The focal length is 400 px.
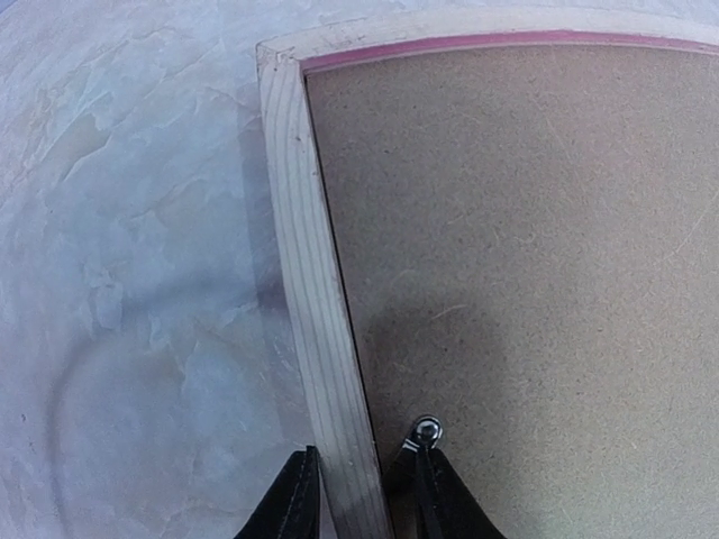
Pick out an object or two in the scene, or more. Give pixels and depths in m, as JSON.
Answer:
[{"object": "small metal clip", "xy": [425, 431], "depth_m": 0.103}]

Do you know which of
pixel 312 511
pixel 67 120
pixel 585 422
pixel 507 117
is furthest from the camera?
pixel 67 120

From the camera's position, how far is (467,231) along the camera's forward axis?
0.378 feet

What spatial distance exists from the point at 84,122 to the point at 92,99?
1.3 centimetres

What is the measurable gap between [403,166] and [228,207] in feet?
0.193

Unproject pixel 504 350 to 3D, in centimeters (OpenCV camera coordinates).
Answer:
(4.1, 2.3, 10.7)

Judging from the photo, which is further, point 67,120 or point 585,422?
point 67,120

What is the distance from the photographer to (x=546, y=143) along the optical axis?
0.118 metres

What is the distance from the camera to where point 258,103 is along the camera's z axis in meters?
0.134

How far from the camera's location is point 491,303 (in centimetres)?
11.0

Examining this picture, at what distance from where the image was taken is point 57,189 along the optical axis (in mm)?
135

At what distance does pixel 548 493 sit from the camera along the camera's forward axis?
0.318ft

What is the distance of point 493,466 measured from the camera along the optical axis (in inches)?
3.97

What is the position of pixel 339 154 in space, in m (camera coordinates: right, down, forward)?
(-0.007, -0.037, 0.124)

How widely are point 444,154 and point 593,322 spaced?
2.77 inches

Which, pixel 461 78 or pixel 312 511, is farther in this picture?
pixel 461 78

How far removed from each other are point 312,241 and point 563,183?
0.268 feet

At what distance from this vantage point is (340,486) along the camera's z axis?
9.5cm
